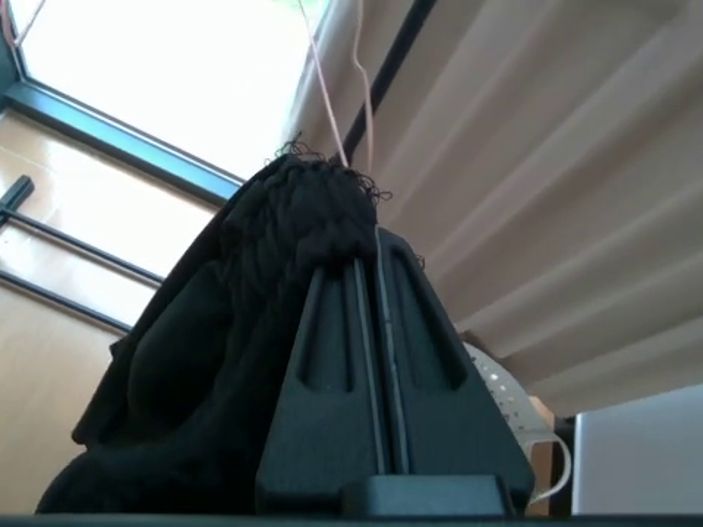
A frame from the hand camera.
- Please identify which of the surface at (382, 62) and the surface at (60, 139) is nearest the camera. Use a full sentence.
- Measured from the camera, the closer of the surface at (382, 62) and the surface at (60, 139) is the surface at (382, 62).
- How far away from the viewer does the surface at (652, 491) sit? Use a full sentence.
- The camera sees the surface at (652, 491) at a depth of 117 cm.
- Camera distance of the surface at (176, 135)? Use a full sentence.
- From the lens, the surface at (176, 135) is about 129 cm away.
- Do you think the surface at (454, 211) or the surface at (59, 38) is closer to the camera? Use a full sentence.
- Out of the surface at (454, 211) and the surface at (59, 38), closest to the camera is the surface at (454, 211).
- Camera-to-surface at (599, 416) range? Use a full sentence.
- The surface at (599, 416) lies at roughly 139 cm from the camera.
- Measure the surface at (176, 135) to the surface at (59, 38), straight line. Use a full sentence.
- From the surface at (176, 135) to the surface at (59, 38) it is 35 cm.
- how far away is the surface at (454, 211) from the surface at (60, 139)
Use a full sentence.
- The actual distance between the surface at (60, 139) and the surface at (454, 211) is close to 106 cm.
